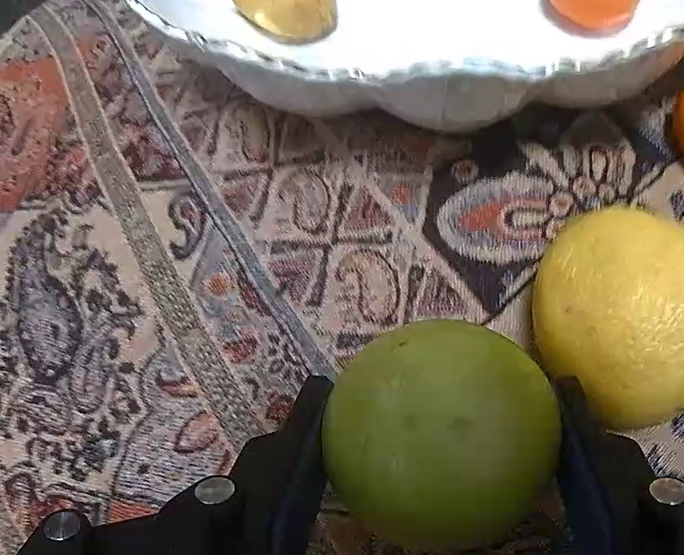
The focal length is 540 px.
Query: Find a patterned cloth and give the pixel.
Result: [96, 228]
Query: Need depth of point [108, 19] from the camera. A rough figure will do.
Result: 28 cm
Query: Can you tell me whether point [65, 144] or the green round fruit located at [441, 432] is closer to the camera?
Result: The green round fruit located at [441, 432]
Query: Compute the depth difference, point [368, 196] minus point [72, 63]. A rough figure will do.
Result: -7 cm
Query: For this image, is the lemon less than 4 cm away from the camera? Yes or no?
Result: No
